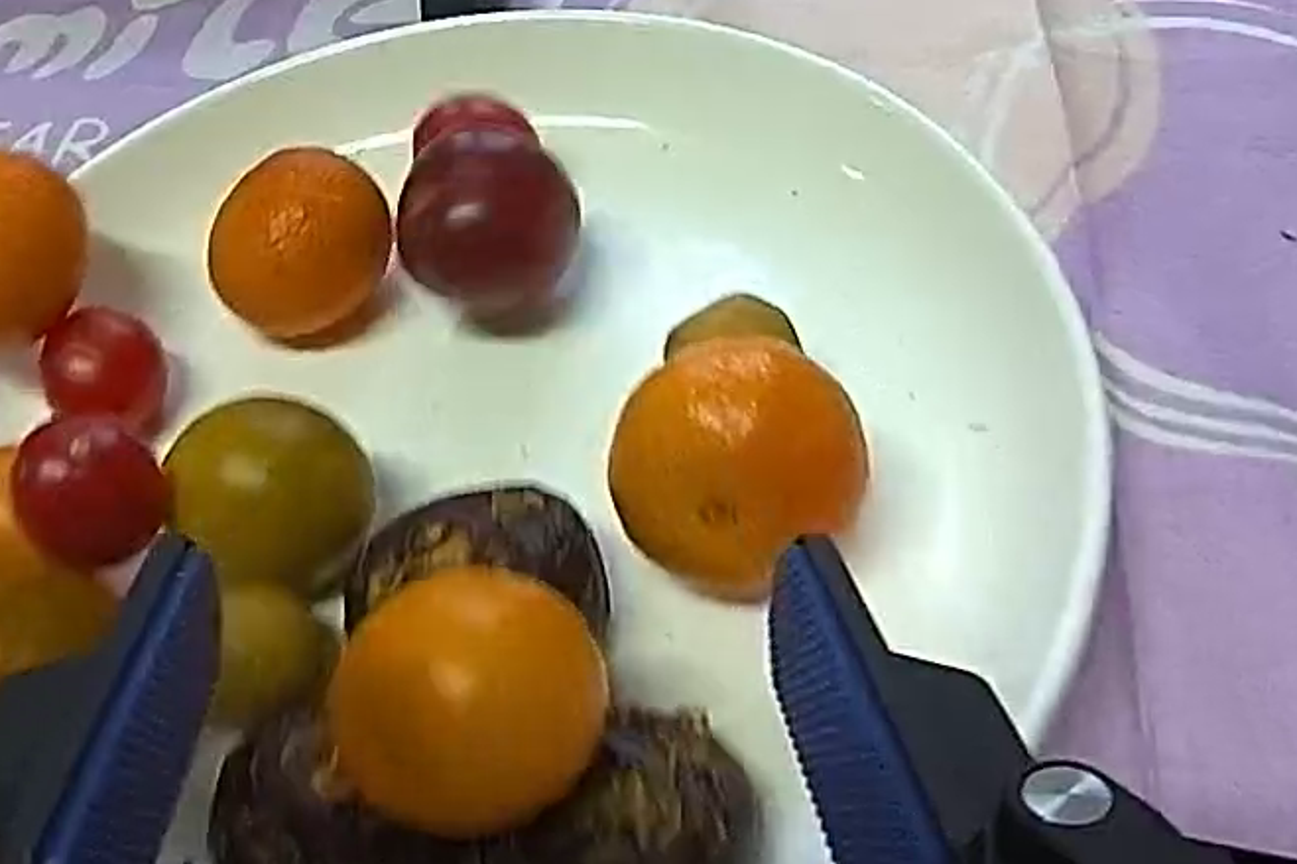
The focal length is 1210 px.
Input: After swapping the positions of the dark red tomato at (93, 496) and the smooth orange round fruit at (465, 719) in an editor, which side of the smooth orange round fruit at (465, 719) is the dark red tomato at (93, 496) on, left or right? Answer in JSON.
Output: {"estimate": "right"}
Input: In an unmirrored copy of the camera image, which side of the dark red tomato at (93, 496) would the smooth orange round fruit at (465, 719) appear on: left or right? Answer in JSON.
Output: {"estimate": "right"}
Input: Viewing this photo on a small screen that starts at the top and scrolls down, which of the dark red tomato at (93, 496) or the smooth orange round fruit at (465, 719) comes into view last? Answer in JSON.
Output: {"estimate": "the smooth orange round fruit"}
